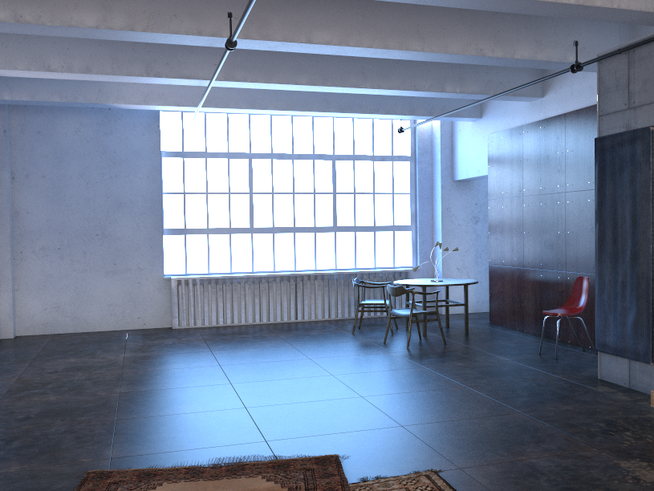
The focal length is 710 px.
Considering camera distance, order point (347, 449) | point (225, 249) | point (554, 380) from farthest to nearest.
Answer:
point (225, 249) → point (554, 380) → point (347, 449)

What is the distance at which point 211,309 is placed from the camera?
1227 centimetres

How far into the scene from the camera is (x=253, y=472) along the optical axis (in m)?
4.65

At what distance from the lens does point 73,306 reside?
11942 mm

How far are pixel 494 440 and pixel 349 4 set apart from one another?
14.9 ft

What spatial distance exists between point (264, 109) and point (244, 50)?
6.82 feet

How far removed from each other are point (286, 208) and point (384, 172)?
199 cm

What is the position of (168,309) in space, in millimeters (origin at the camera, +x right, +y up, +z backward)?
(-2673, -1087, -12314)

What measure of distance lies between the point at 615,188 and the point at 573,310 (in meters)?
2.21

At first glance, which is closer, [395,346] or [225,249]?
[395,346]

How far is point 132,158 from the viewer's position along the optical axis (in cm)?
1214

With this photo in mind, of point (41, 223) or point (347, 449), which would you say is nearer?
point (347, 449)

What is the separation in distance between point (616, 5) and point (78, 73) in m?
5.95

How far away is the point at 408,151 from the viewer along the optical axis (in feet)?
44.2

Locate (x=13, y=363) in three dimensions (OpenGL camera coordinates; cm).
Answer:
(-390, -148, -918)

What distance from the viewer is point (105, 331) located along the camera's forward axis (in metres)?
12.0

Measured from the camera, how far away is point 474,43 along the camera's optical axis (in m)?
7.62

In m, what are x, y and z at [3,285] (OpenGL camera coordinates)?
(-5.00, -0.62, -11.45)

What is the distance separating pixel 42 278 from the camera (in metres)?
11.8

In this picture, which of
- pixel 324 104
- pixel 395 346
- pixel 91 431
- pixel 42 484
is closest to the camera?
pixel 42 484

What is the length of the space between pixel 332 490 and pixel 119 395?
12.0 feet

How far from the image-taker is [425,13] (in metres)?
7.48

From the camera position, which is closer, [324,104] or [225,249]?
[324,104]
